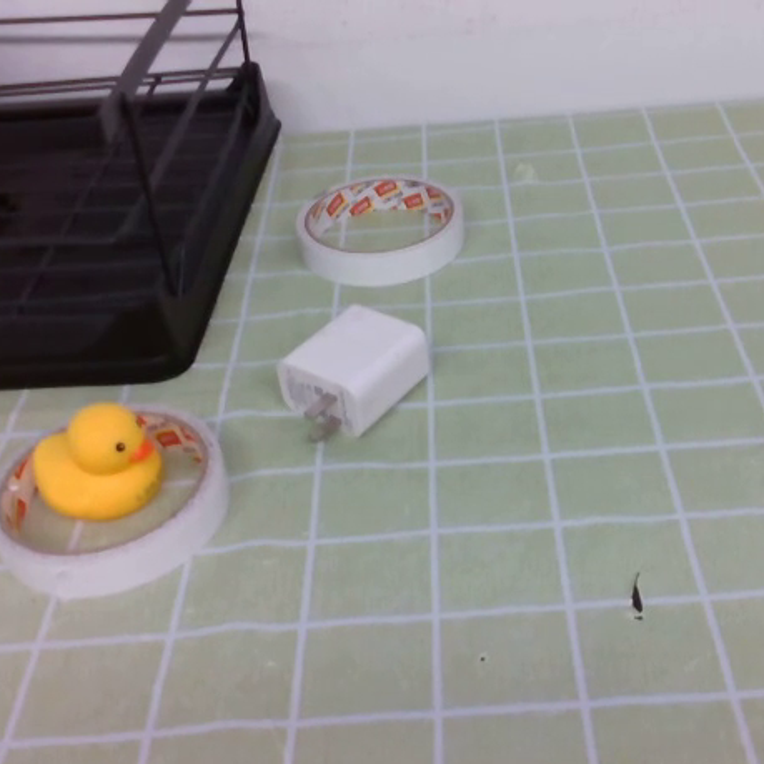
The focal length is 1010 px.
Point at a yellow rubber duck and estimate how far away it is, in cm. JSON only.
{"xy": [94, 465], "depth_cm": 36.8}
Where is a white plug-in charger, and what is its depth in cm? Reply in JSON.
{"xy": [352, 372], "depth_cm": 40.3}
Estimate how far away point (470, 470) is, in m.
0.39
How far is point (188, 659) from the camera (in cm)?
33.2
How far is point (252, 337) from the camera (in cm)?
47.1
